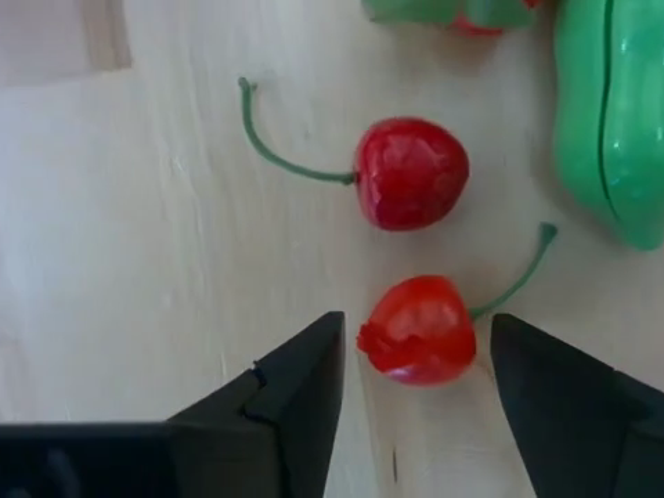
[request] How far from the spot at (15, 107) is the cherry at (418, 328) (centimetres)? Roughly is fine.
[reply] 11
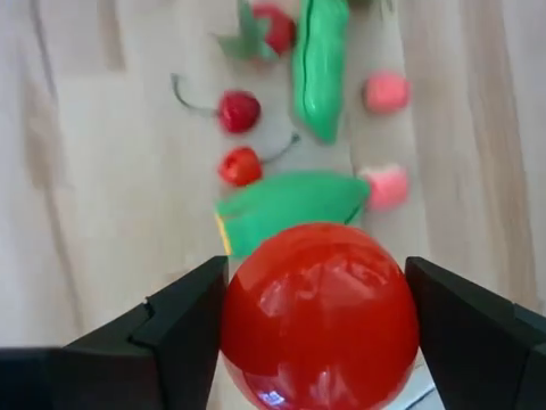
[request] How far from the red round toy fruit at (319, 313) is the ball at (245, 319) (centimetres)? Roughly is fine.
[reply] 2
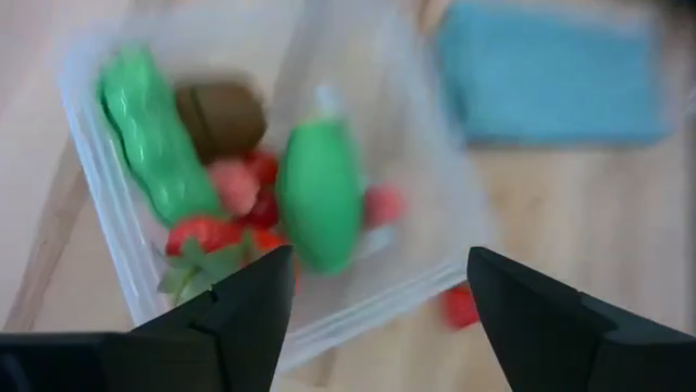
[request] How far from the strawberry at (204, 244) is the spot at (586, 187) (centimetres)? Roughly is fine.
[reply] 29
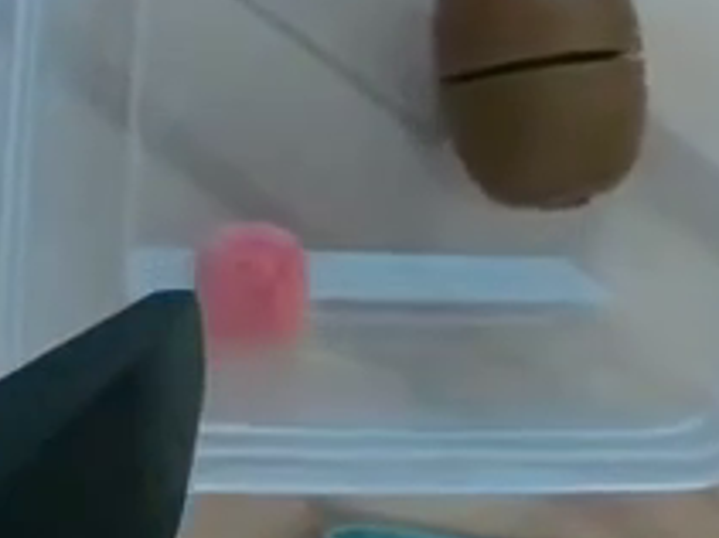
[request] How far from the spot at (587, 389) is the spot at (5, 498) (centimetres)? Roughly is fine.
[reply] 24
